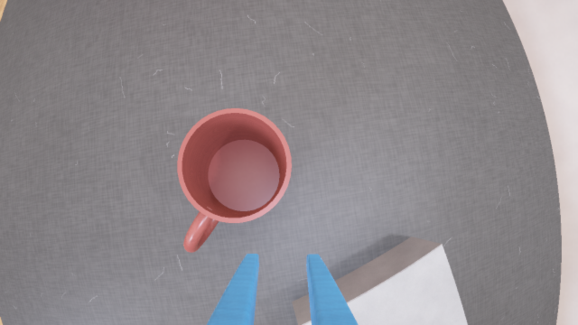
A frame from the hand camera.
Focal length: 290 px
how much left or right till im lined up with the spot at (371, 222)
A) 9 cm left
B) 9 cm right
B

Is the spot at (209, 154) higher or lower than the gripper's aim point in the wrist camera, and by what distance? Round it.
2 cm up

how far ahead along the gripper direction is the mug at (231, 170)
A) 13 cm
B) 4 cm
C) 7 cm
A

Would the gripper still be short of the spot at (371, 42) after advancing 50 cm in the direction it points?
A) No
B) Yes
A

